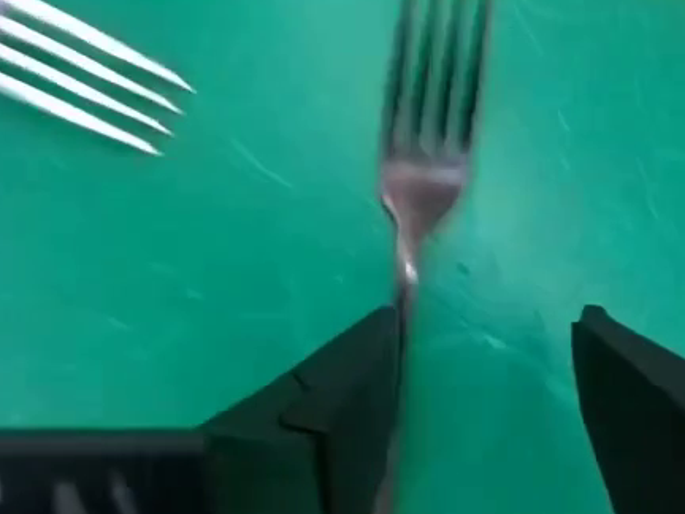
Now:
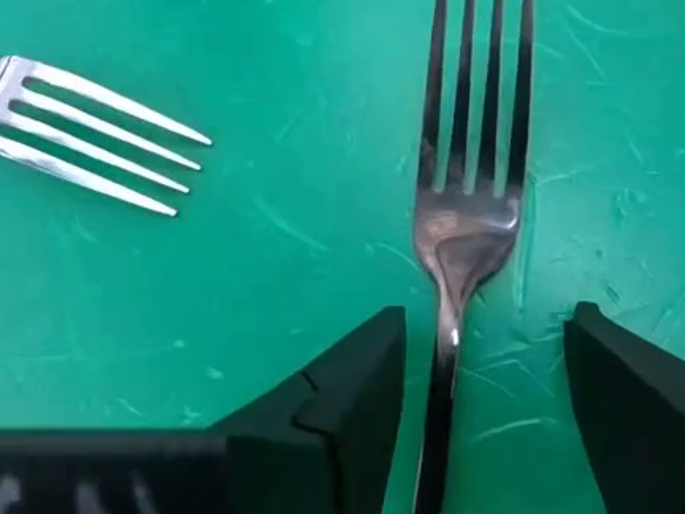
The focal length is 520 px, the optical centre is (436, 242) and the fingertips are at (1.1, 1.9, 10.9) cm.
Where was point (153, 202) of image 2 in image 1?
[136, 140]
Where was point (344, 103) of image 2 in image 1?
[318, 60]
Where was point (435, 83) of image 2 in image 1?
[400, 50]
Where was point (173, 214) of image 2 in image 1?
[156, 154]
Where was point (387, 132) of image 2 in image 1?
[349, 85]
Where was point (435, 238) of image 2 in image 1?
[395, 184]
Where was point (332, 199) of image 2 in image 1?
[299, 141]
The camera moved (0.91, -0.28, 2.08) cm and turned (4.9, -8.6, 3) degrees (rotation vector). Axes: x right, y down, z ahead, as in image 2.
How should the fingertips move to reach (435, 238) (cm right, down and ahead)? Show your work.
Same point in image 1: (395, 184)
Lens distortion: small
Corrected for the turn = (395, 184) rotated by (-4.9, 8.6, -3) degrees = (471, 229)
Shift in x = 471 − 435 = 36 px
Pixels from centre = 471 − 436 = 35 px
Depth = (focal length × move right − pixels from centre × move ahead) ÷ shift = (520 × 0.91 − 35 × 2.08) ÷ 36 = (473.2 − 72.8) ÷ 36 = 400.4 ÷ 36 = 11.1 cm
Right of the camera = (x − centre x) × depth ÷ focal length = (435 − 436) × 11.1 ÷ 520 = 0.0 cm
Down from the camera = (y − centre y) × depth ÷ focal length = (238 − 242) × 11.1 ÷ 520 = -0.1 cm
From the fingertips = (right, down, depth) − fingertips = (0.0, -0.1, 11.1) − (1.1, 1.9, 10.9) = (-1.1, -2.0, 0.2) cm
Would closing now pinch that exact spot? maybe
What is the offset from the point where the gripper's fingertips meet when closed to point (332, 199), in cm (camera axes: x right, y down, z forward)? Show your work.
Same point in image 1: (299, 141)
Lens distortion: small
Corrected for the turn = (299, 141) rotated by (-4.9, 8.6, -3) degrees = (377, 194)
Shift in x = 377 − 332 = 45 px
Pixels from centre = 377 − 436 = -59 px
Depth = (focal length × move right − pixels from centre × move ahead) ÷ shift = (520 × 0.91 − (-59) × 2.08) ÷ 45 = (473.2 − (-122.72)) ÷ 45 = 595.92 ÷ 45 = 13.2 cm
Right of the camera = (x − centre x) × depth ÷ focal length = (332 − 436) × 13.2 ÷ 520 = -2.6 cm
Down from the camera = (y − centre y) × depth ÷ focal length = (199 − 242) × 13.2 ÷ 520 = -1.1 cm
From the fingertips = (right, down, depth) − fingertips = (-2.6, -1.1, 13.2) − (1.1, 1.9, 10.9) = (-3.7, -3.0, 2.3) cm
Would closing now pinch that exact spot? no
